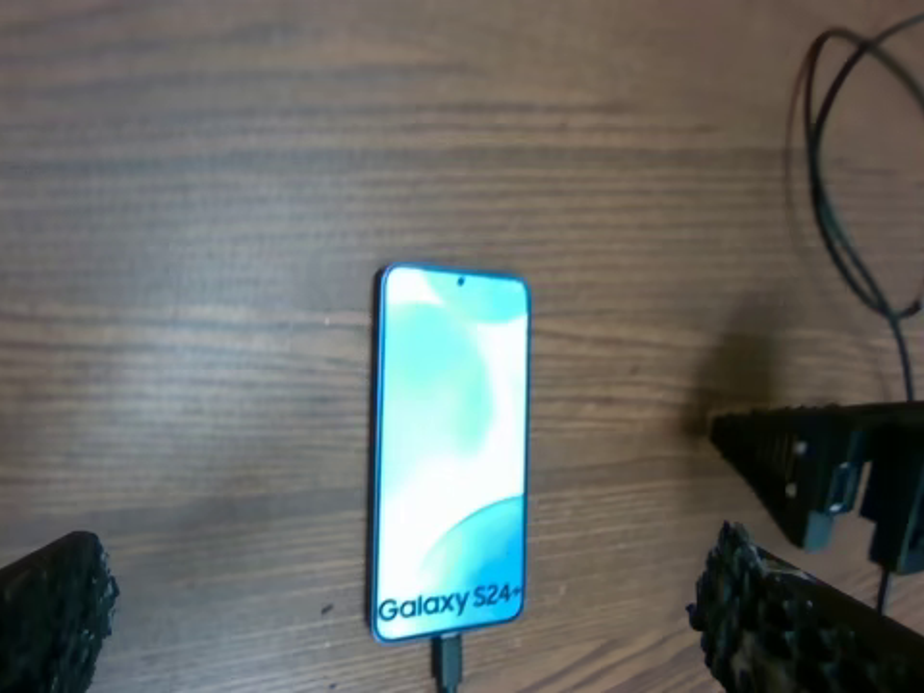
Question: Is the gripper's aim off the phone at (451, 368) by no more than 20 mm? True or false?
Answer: False.

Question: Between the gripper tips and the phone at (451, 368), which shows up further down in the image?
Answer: The gripper tips.

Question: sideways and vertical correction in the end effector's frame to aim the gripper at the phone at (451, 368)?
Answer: Right: 1.5 cm, down: 5.6 cm.

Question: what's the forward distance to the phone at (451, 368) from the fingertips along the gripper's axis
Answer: ~17.2 cm.

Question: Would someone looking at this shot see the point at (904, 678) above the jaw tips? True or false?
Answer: False.

